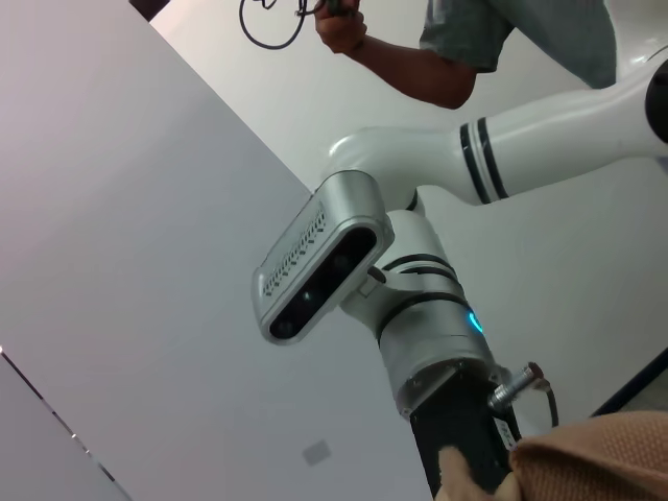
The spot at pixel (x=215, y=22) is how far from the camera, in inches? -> 80.2 inches
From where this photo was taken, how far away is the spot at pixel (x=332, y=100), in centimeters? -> 197.4 centimeters
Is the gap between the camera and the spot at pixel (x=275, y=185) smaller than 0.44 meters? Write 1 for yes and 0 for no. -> 0
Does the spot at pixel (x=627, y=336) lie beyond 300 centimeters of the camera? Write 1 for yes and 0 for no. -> 0
